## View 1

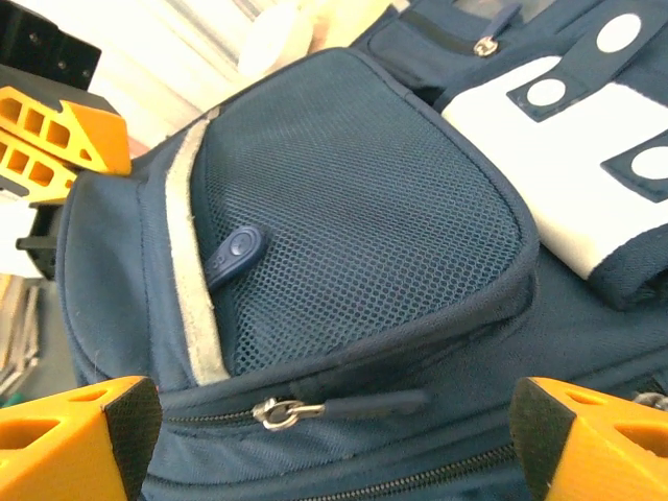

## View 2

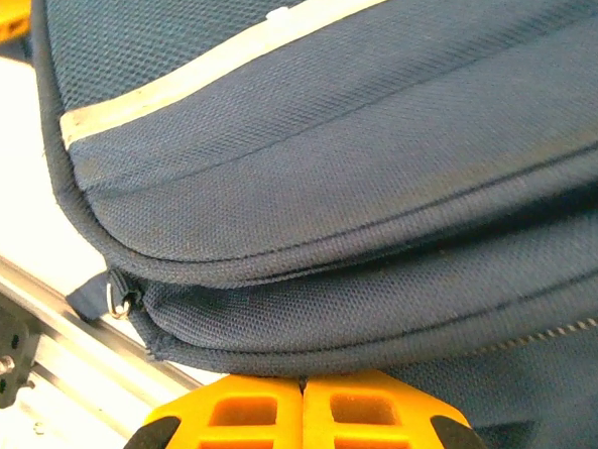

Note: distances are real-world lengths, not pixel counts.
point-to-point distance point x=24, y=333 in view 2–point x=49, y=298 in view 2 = 2.9 cm.
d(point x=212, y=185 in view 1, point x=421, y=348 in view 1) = 10.6 cm.
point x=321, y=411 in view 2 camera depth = 6.4 cm.
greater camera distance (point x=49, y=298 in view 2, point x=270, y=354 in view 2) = Point x=49, y=298 in view 2.
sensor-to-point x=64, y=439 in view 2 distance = 27.3 cm.
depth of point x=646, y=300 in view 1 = 12.6 cm.
